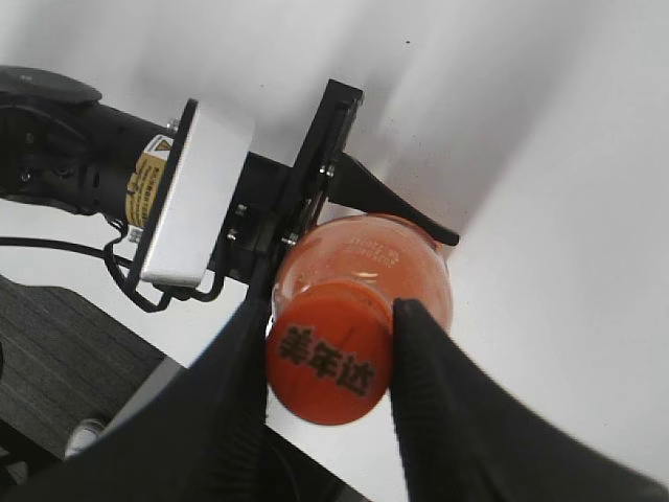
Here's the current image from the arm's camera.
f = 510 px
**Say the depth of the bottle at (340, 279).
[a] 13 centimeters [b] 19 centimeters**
a

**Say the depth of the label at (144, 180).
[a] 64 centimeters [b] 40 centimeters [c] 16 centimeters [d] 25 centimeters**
d

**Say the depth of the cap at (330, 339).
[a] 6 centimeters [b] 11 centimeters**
b

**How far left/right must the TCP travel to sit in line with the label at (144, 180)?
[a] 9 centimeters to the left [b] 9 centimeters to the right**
a

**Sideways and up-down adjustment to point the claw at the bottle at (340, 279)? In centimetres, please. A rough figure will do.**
0 centimeters to the right, then 1 centimeter up

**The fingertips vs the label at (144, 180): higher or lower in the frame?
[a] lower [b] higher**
a

